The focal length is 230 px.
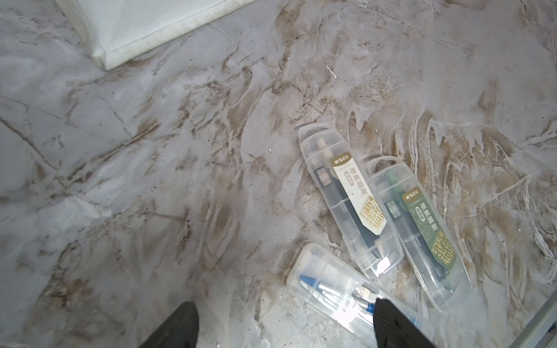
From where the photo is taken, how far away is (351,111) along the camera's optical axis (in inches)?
9.61

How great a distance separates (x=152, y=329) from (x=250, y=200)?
11.4cm

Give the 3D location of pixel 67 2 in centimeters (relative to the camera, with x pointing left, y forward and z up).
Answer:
(14.7, 17.3, 11.2)

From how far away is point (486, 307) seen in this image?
0.694 feet

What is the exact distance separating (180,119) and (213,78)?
0.05m

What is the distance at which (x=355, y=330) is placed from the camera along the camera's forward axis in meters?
0.19

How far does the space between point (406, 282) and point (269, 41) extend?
262 mm

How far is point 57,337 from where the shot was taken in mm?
162

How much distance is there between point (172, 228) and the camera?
7.49 inches

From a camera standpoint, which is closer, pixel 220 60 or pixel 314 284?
pixel 314 284

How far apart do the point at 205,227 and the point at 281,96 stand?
0.453 ft

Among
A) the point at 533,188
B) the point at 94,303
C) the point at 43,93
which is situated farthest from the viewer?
the point at 533,188

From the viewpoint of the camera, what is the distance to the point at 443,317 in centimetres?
20.3

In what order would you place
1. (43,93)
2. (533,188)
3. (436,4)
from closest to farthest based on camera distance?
(43,93) < (533,188) < (436,4)

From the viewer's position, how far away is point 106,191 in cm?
19.0

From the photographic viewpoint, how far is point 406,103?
0.26m

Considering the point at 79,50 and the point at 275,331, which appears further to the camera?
the point at 79,50

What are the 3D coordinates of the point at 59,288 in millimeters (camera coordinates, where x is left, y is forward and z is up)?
(156, 170, -77)

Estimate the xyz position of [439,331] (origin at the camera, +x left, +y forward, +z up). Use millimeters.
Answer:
(-146, 200, -134)

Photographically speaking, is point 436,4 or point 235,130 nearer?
point 235,130

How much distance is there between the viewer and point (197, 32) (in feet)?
0.79

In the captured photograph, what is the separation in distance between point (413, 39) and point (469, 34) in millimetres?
89

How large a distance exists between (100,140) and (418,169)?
29.8 centimetres
